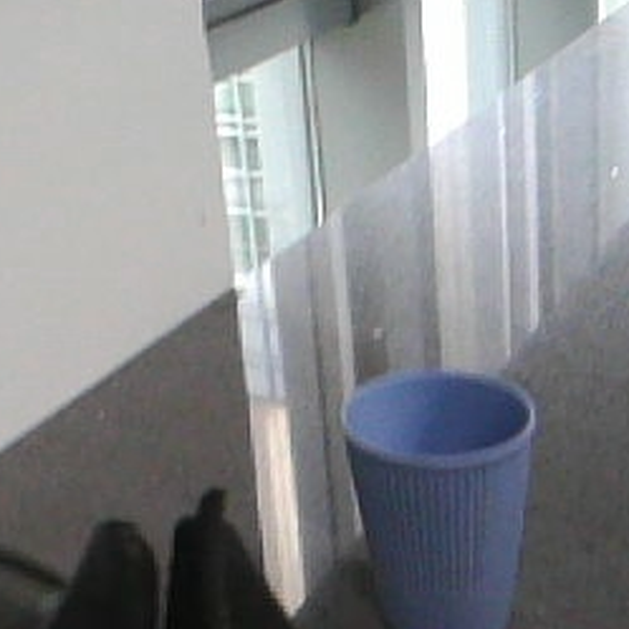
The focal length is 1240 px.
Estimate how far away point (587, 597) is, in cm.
57.7
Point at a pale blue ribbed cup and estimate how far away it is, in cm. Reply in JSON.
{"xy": [428, 491], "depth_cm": 50.6}
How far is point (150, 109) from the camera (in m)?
0.84
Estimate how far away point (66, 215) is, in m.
0.77
